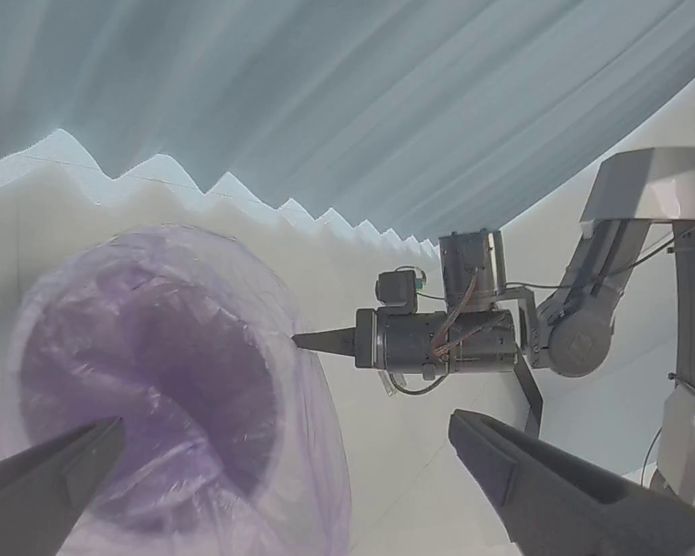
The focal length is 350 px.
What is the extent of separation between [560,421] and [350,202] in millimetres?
1494

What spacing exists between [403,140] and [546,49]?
0.45 meters

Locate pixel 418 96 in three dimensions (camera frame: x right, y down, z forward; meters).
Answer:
(0.168, -0.390, 0.713)

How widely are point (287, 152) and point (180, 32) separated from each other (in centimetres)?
36.4

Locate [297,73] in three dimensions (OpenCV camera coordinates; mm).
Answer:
(-73, -335, 515)

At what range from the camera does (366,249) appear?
122.4 cm

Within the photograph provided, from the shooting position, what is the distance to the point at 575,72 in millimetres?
872

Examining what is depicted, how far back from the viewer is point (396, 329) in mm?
275

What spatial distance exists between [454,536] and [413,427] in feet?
1.04

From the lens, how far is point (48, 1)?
208mm

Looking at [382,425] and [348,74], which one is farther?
[382,425]

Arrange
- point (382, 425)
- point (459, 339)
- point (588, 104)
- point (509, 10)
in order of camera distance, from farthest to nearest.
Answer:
point (588, 104) > point (382, 425) > point (509, 10) > point (459, 339)

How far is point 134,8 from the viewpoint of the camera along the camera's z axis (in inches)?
12.68

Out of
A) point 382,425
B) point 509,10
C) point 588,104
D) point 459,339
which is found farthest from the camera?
point 588,104

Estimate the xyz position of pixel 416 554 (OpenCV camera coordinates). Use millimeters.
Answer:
(175, 607, 672)

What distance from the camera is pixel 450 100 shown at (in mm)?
767

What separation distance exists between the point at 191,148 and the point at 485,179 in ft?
3.52

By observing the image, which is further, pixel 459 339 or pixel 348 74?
pixel 348 74

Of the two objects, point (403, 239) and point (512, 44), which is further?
point (403, 239)

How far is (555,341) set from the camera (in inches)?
9.89

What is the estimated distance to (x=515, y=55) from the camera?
27.88 inches

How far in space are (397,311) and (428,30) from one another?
56.3cm

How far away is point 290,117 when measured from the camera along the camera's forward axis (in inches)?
24.85
